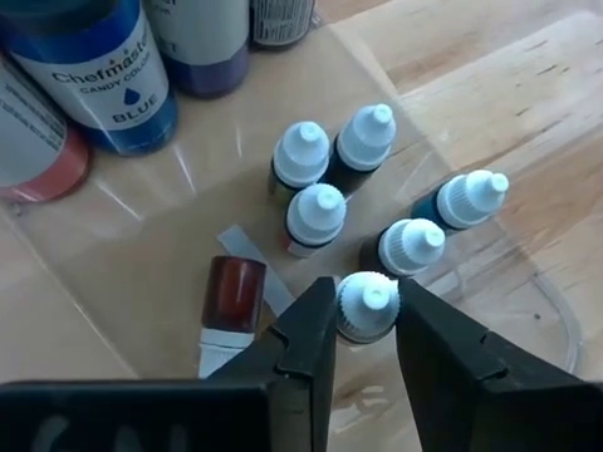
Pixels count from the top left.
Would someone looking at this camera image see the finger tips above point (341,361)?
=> yes
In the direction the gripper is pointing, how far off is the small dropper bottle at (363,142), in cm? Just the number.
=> 3.4
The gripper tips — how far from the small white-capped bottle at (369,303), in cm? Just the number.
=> 1.7
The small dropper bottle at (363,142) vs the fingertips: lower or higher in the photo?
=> higher
